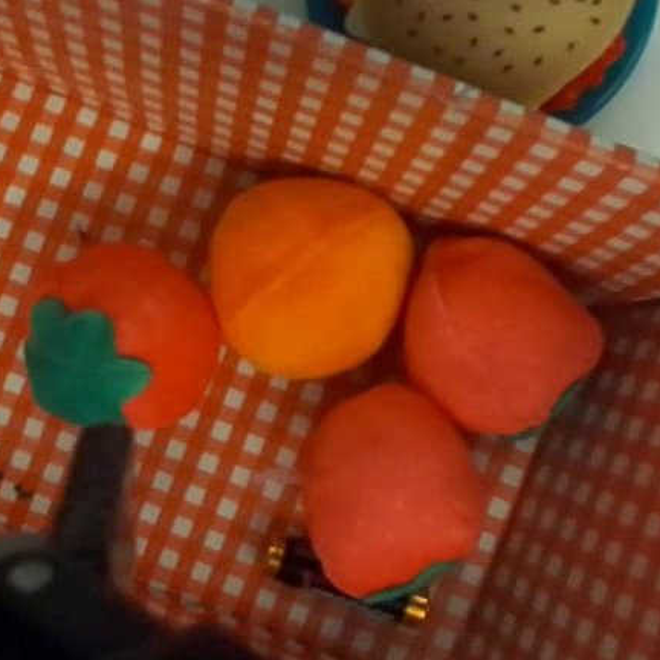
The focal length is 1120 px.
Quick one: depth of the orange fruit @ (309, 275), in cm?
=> Approximately 30.1 centimeters.
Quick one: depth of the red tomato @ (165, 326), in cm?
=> Approximately 29.5 centimeters.
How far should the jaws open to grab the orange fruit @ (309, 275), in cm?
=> I'd say 5.5 centimeters.
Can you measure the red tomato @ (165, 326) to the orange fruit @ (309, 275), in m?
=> The distance is about 0.041 meters.
